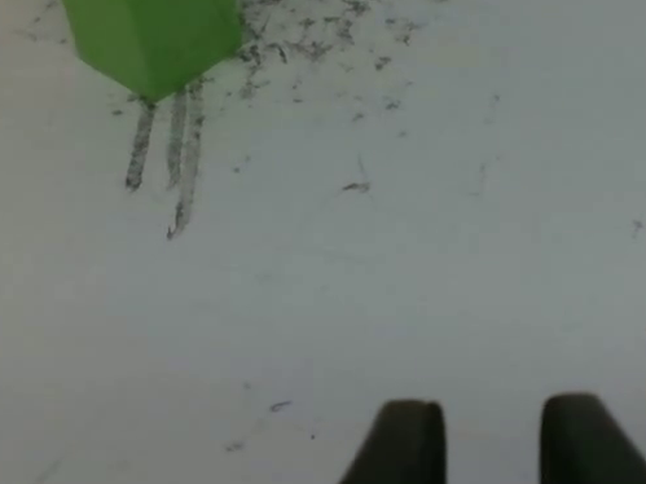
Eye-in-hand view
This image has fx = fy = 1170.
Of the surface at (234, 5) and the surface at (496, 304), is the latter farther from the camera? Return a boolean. false
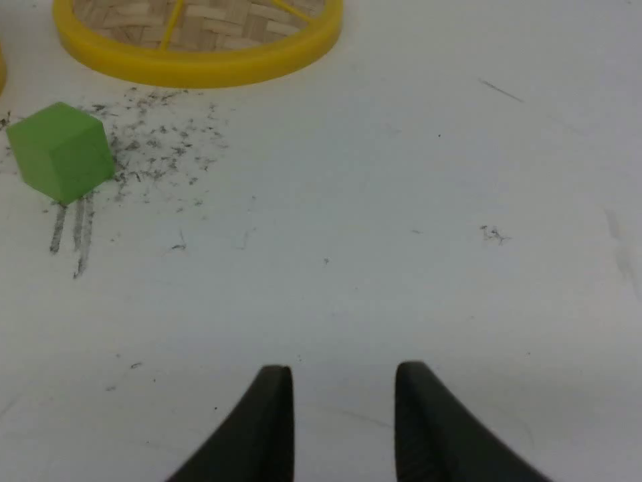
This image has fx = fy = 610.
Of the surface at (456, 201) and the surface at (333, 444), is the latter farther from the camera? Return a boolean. false
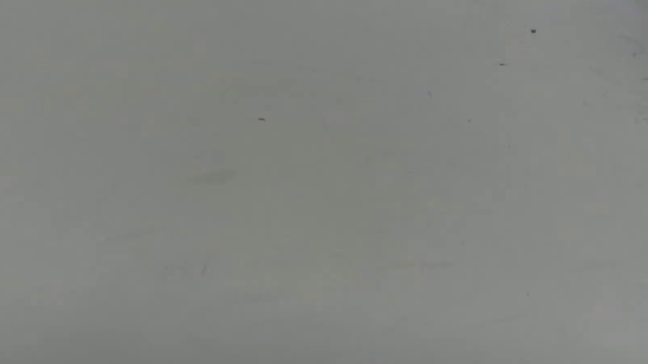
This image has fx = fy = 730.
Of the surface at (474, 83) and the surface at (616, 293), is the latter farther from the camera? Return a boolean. false
